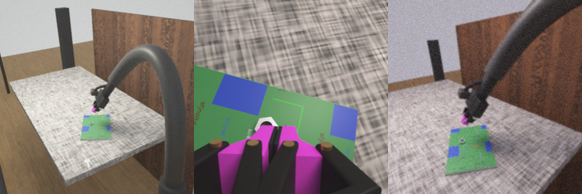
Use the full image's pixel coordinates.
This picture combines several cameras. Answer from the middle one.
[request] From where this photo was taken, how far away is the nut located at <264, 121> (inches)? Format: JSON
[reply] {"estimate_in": 6.1}
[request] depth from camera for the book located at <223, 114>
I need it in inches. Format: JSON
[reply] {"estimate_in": 6.4}
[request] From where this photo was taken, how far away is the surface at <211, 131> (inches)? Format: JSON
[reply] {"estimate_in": 6.1}
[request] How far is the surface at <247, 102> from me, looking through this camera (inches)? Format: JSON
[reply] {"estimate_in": 6.6}
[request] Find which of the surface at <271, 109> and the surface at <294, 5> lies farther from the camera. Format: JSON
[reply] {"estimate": "surface at <294, 5>"}
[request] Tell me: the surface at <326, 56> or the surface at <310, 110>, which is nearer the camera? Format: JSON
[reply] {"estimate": "surface at <310, 110>"}
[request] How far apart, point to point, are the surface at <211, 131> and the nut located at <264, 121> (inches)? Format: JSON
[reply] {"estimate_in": 2.0}
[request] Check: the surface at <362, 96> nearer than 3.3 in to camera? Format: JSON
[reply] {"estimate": false}
